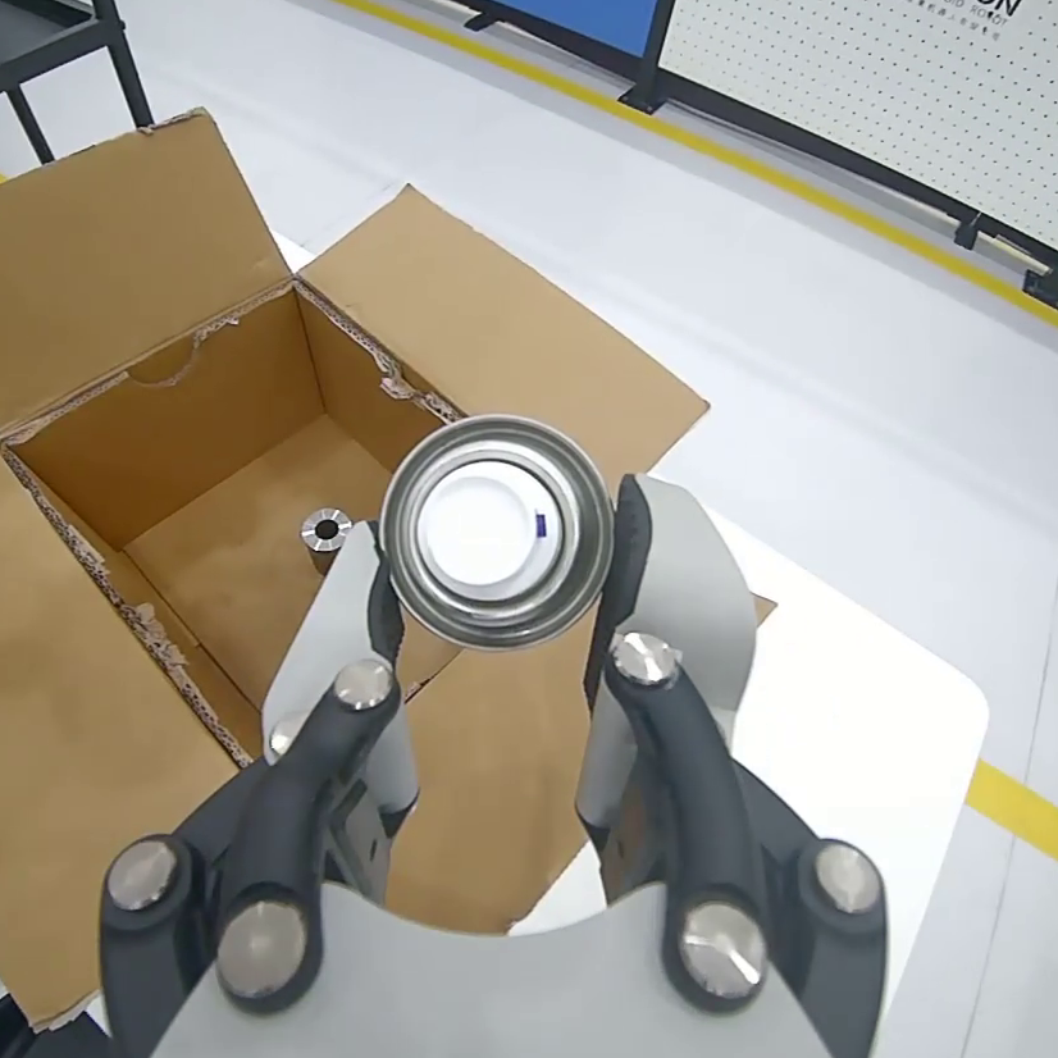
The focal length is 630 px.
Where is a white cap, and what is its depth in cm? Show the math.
Location: (486, 529)
Opposite edges: (416, 530), (560, 530)
Size in the image = 560 - 416 = 144 px
Real size ≈ 2.5 cm
Depth = focal length · real size / size in the image = 630 · 2.5 / 144 = 10.9 cm
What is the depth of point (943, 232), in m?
2.012
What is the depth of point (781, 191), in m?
2.043
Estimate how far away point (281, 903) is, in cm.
6.1
